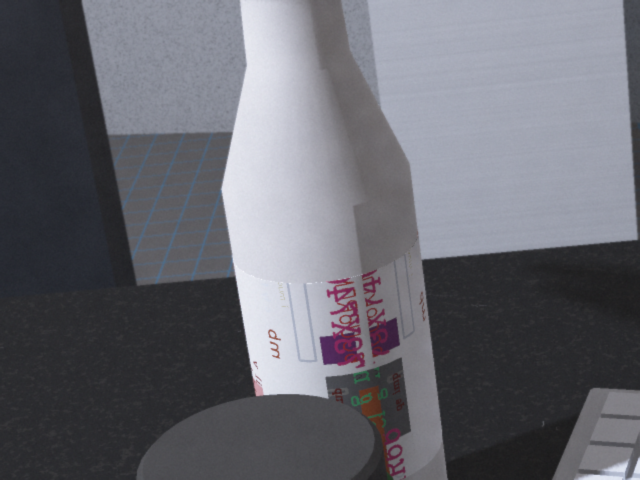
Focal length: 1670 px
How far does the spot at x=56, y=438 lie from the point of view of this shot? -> Approx. 68.0 cm.
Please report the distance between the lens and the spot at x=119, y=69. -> Approx. 316.4 cm.
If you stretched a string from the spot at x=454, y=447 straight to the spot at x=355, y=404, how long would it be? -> Approx. 11.7 cm.
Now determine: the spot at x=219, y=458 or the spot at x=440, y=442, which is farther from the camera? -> The spot at x=440, y=442.
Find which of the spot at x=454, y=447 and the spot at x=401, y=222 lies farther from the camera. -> The spot at x=454, y=447.
